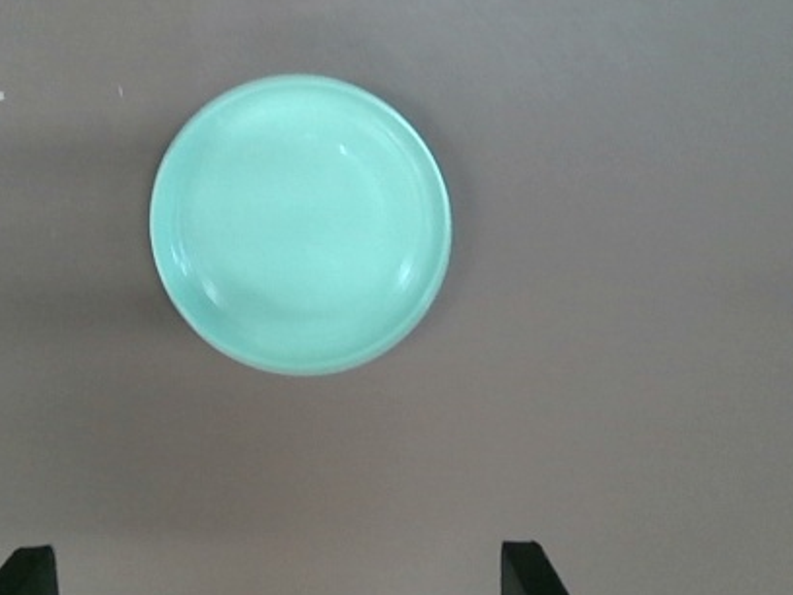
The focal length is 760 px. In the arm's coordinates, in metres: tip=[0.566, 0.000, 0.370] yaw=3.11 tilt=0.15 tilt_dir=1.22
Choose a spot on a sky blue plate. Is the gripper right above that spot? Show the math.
Sky blue plate: at (300, 203)
Going straight down, the gripper lands at: (333, 232)
Error right in the picture ≈ -0.022 m
Error up in the picture ≈ 0.020 m
Picture right, in the arm's axes = (cos(yaw), sin(yaw)) = (cos(3.11), sin(3.11)) = (-1.000, 0.032)
Picture up, in the arm's axes = (-sin(yaw), cos(yaw)) = (-0.032, -1.000)
Move = error right × picture right + error up × picture up = -0.022 × (-1.000, 0.032) + 0.020 × (-0.032, -1.000) = (0.021, -0.021) m
Target = tip + move = (0.566, 0.000) + (0.021, -0.021) = (0.587, -0.021) m
Length of the move = √(0.021² + (-0.021)²) = 0.030 m
Lined up (within 0.02 m)? 0.030 ≥ 0.02, so no
